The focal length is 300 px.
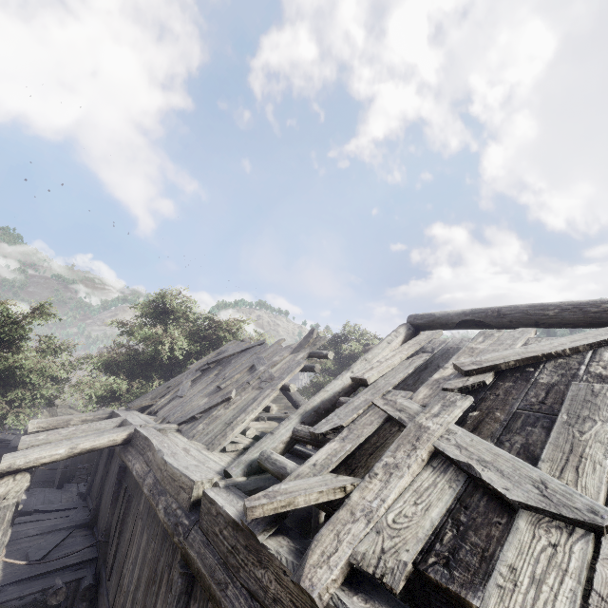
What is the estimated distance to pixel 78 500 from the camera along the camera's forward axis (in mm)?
10695

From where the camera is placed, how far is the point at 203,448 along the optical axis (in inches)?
254

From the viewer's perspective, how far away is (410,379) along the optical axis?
4.59 metres

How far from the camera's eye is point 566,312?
488 cm

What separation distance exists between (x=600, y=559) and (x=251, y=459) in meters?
3.85

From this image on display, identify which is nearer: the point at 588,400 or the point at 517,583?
the point at 517,583

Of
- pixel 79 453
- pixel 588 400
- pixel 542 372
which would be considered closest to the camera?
pixel 588 400

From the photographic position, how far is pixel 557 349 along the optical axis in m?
3.85

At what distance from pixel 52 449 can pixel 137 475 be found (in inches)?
85.3

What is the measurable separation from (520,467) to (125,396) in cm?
1747

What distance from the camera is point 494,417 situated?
317cm

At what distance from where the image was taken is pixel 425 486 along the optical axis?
257cm

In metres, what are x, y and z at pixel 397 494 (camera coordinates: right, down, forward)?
(0.79, 1.61, 2.58)

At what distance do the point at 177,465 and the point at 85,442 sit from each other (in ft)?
12.0

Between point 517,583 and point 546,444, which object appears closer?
point 517,583

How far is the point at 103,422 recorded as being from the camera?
912 centimetres

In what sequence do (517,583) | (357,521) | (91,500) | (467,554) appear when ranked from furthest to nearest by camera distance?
(91,500) > (357,521) > (467,554) > (517,583)

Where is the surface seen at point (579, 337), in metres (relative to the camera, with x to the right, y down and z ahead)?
(3.63, 0.44, 3.99)

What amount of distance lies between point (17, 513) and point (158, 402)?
4.23 m

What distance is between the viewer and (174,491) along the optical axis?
15.3 feet

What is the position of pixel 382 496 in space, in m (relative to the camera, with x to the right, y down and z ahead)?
(0.66, 1.63, 2.57)

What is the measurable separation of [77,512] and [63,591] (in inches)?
156
